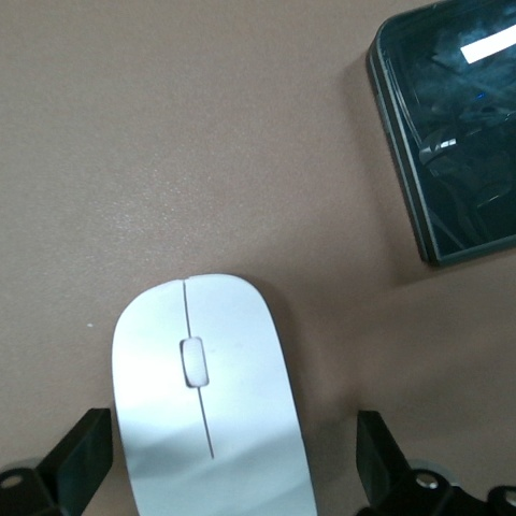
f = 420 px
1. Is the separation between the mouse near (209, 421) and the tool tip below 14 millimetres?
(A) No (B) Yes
A
